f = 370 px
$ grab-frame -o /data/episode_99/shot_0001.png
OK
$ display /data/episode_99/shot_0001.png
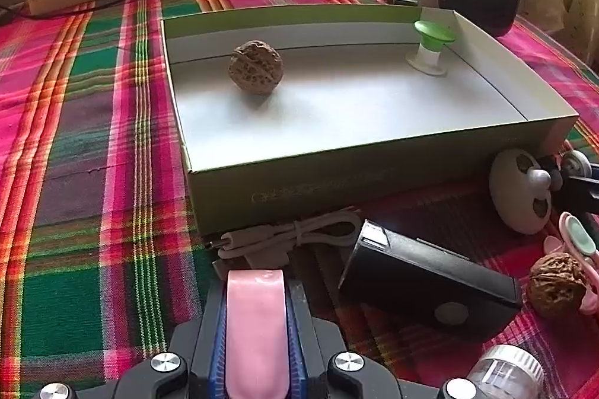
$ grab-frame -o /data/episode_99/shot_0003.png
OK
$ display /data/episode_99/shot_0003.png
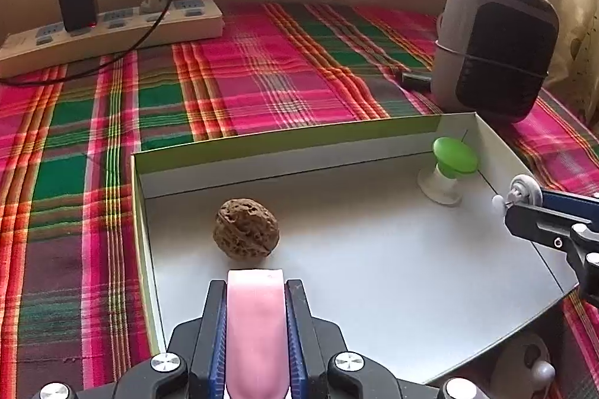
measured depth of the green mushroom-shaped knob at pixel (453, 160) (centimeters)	20.2
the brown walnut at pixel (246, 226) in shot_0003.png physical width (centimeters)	3.2
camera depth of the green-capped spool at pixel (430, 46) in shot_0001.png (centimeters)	22.6
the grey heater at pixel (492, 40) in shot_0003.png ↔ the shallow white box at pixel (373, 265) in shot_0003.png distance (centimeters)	21.5
